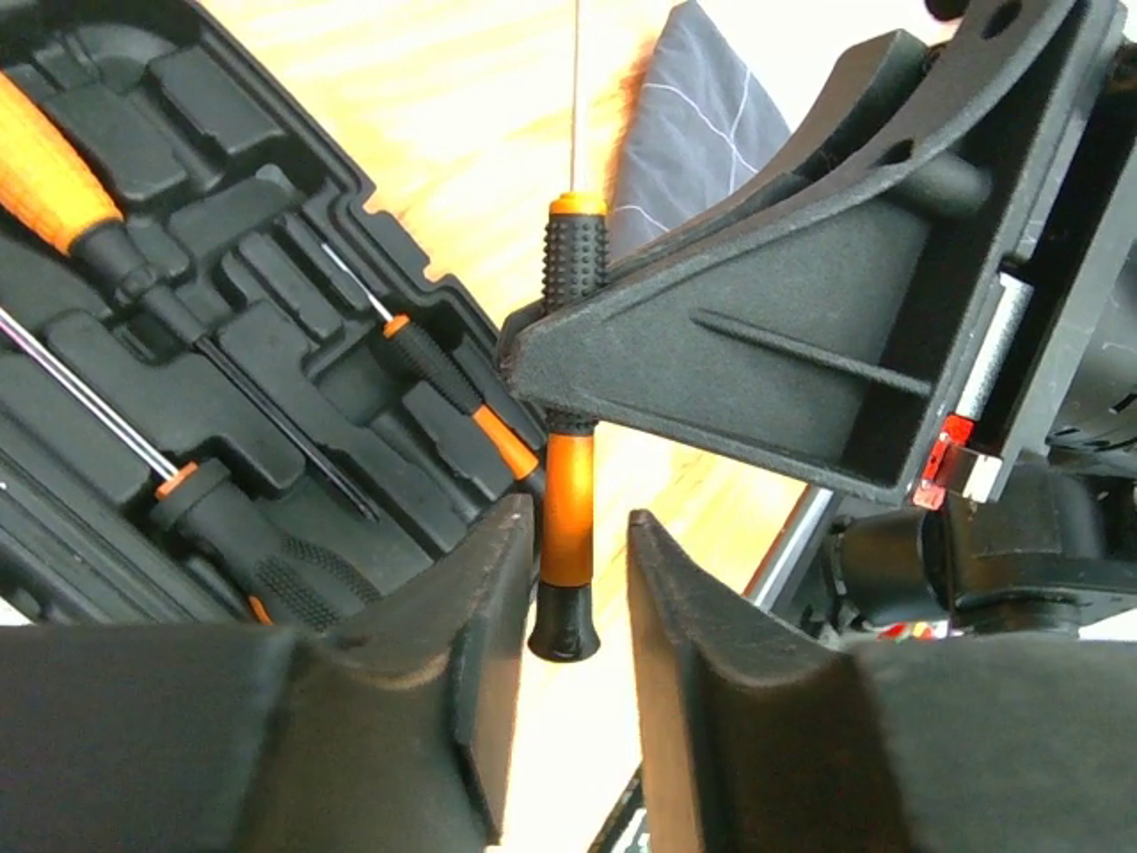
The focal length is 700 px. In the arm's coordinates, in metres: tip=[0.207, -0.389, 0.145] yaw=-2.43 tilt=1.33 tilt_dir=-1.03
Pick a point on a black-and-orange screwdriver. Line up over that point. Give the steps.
Black-and-orange screwdriver: pixel (562, 635)
Where the gripper would land: (575, 518)
Error right in the picture ~ -0.004 m
Error up in the picture ~ -0.024 m
Picture right, in the arm's axes = (cos(yaw), sin(yaw)) = (cos(-2.43), sin(-2.43)) = (-0.757, -0.653)
Picture up, in the arm's axes = (-sin(yaw), cos(yaw)) = (0.653, -0.757)
Move = error right * picture right + error up * picture up = -0.004 * (-0.757, -0.653) + (-0.024) * (0.653, -0.757) = (-0.013, 0.021) m
New position = tip + move = (0.207, -0.389) + (-0.013, 0.021) = (0.194, -0.368) m
Distance to move = sqrt((-0.013)**2 + 0.021**2) = 0.025 m
Lined up already (within 0.02 m)? 0.025 >= 0.02, so no
